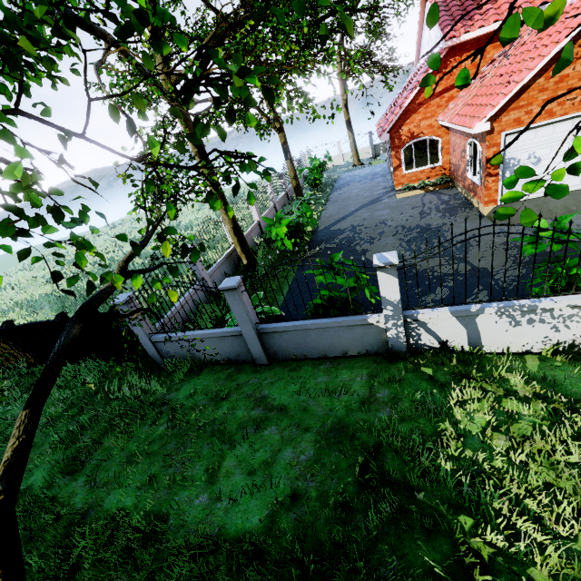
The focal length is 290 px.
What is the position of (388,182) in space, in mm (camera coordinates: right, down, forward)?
(6834, -7597, 20344)

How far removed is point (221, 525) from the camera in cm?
439

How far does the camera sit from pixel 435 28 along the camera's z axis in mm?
15586

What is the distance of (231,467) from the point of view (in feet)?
16.9

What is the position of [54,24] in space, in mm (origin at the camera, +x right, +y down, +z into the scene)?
(-727, -819, 896)

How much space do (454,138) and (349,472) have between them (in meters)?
16.0

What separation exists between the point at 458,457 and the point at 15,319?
19.6m

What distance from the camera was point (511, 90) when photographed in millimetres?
9117

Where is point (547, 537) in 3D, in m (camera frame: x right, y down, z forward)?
(2.77, 2.66, 3.12)

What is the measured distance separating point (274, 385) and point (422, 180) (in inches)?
590

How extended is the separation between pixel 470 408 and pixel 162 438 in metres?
5.95

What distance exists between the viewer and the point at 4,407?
8953 millimetres

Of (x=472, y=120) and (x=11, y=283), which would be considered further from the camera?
(x=11, y=283)

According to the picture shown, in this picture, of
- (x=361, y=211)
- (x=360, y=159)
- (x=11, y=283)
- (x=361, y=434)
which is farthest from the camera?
(x=360, y=159)

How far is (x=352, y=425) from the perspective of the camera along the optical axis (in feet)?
16.9

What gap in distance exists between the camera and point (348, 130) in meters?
27.6

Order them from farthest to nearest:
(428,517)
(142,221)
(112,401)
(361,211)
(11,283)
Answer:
(142,221), (11,283), (361,211), (112,401), (428,517)

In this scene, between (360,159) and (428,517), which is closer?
(428,517)

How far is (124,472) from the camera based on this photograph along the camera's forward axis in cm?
561

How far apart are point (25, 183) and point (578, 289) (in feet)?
24.3

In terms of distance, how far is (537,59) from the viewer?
8734 millimetres

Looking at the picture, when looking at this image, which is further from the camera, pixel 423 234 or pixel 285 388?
pixel 423 234

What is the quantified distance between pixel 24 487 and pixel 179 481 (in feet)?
12.2
